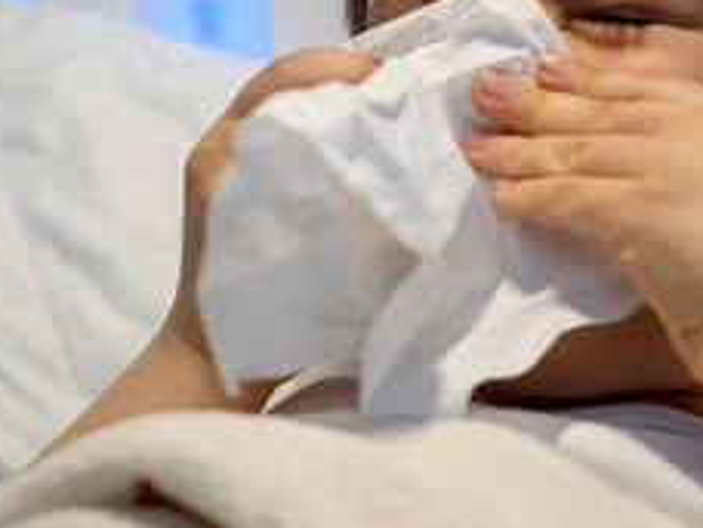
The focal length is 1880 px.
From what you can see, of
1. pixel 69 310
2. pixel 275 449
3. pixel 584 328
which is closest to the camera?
pixel 275 449

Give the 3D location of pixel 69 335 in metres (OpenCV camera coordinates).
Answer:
(-0.16, 0.04, 1.09)

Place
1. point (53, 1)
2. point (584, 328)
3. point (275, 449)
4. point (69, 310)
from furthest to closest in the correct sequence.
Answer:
point (53, 1) > point (69, 310) > point (584, 328) > point (275, 449)

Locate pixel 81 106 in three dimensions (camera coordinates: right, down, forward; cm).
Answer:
(-17, -10, 117)

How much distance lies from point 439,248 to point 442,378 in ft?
0.17

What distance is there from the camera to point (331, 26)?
128 cm

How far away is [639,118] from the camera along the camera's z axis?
733 mm

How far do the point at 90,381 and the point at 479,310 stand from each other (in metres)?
0.40

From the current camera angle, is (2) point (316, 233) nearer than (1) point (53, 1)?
Yes

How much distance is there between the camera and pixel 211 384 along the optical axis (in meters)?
0.89

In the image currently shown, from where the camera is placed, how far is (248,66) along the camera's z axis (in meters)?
1.22

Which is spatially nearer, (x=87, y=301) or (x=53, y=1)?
(x=87, y=301)

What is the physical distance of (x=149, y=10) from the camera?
1.37m

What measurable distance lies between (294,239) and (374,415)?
0.25 feet

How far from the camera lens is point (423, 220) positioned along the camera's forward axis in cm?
69

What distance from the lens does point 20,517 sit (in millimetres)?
664

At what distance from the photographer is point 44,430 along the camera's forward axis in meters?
1.06

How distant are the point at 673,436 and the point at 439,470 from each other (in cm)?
15

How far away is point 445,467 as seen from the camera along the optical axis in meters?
0.65

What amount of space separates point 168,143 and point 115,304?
116 millimetres

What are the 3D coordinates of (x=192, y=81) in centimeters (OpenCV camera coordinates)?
(-10, -11, 119)

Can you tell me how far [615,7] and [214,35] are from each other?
933 mm

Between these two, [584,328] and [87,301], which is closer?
[584,328]
